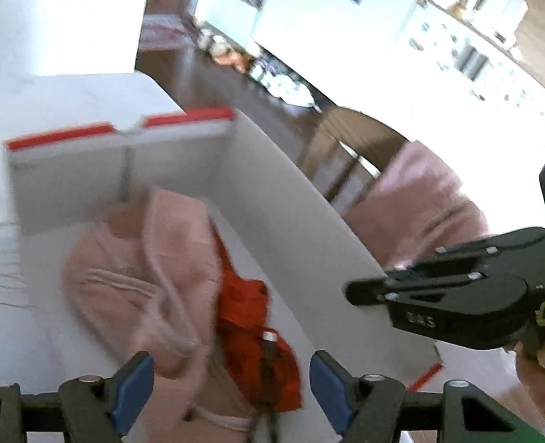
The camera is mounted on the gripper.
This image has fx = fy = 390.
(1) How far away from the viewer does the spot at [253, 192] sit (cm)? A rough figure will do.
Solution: Looks like 35 cm.
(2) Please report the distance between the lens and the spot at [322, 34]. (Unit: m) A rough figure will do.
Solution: It's about 2.04 m away.
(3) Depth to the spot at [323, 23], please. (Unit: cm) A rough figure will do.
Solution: Close to 201 cm.
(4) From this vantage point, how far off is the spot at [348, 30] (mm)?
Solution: Roughly 1901 mm from the viewpoint.
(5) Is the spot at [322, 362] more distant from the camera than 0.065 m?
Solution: Yes
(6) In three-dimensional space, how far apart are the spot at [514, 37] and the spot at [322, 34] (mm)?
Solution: I'd say 1067 mm.
